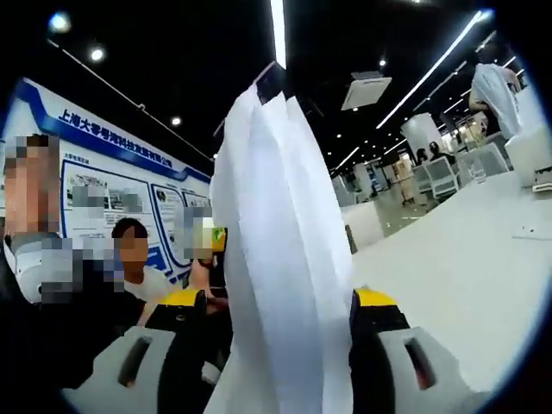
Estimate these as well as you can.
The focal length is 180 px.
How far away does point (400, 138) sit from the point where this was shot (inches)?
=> Approximately 183.5in.
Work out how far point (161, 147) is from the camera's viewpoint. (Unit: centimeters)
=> About 222.7cm.
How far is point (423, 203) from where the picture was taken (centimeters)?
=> About 316.7cm.
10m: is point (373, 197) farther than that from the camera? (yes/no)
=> No
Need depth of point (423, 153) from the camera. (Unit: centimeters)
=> I'd estimate 238.9cm.
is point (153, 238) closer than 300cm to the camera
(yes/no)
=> Yes
